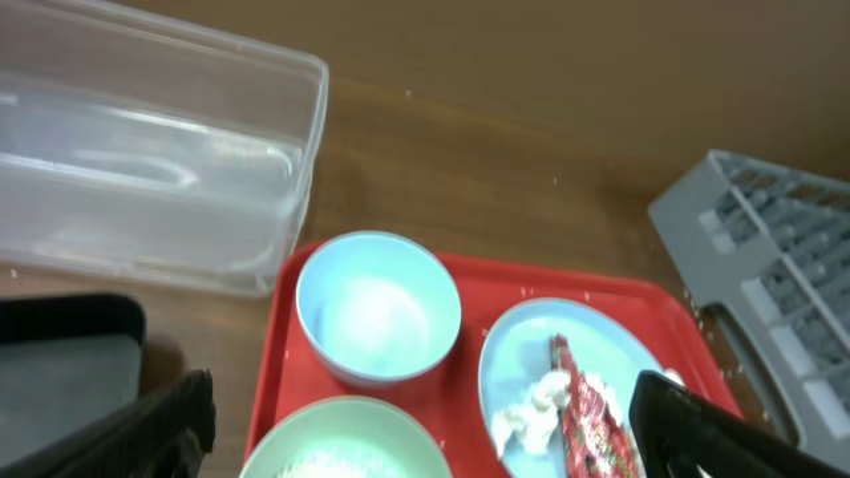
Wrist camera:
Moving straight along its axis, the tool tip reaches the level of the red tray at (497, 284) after 27.8 centimetres.
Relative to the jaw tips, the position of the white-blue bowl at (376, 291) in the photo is higher.
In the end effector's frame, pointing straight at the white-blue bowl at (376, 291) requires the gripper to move down.
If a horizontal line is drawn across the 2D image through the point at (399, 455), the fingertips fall above it.
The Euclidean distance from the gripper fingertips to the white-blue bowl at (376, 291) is 26.8 centimetres.
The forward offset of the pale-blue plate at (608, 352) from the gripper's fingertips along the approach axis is 23.8 centimetres.
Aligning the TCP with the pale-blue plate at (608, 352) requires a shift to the right.
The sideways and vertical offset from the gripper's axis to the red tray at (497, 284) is 6.7 centimetres to the right and 14.5 centimetres down.
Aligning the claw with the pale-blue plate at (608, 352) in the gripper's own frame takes 16.7 centimetres to the right and 19.3 centimetres down.
